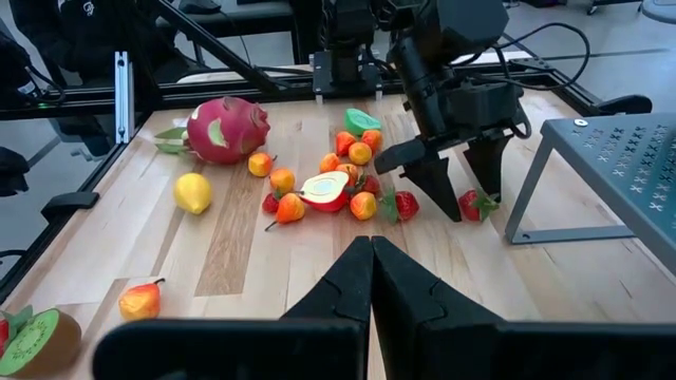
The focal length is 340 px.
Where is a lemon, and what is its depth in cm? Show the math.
Location: (191, 188)
Edge pixels: (192, 173), (192, 212)
Apparent size = 212 − 173 = 39 px
True size ≈ 4.6 cm
Distance from the camera = focal length × true size / apparent size = 340 × 4.6 / 39 = 40.1 cm
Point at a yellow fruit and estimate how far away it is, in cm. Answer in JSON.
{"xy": [360, 149], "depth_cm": 45.6}
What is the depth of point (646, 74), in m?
2.629
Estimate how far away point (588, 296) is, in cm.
30.3
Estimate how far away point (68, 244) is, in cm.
38.3
